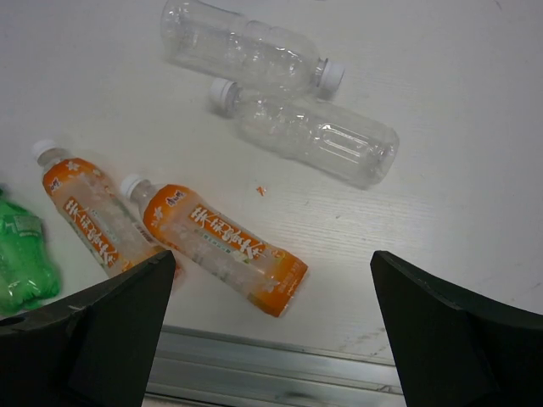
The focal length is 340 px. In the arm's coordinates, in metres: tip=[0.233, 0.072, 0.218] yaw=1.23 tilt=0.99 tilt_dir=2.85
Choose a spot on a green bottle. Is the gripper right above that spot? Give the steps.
Green bottle: pixel (29, 275)
Where the gripper would land: (287, 256)
Offset right in the picture: about -0.271 m
Offset up in the picture: about -0.017 m
Picture right, in the arm's axes = (cos(yaw), sin(yaw)) = (cos(1.23), sin(1.23)) = (0.334, 0.942)
Picture up, in the arm's axes = (-sin(yaw), cos(yaw)) = (-0.942, 0.334)
Move = offset right * picture right + offset up * picture up = -0.271 * (0.334, 0.942) + (-0.017) * (-0.942, 0.334) = (-0.075, -0.261) m
New position = tip + move = (0.233, 0.072) + (-0.075, -0.261) = (0.158, -0.189) m
Distance to move = sqrt((-0.075)^2 + (-0.261)^2) = 0.272 m
Lined up (within 0.02 m)? 0.272 >= 0.02, so no
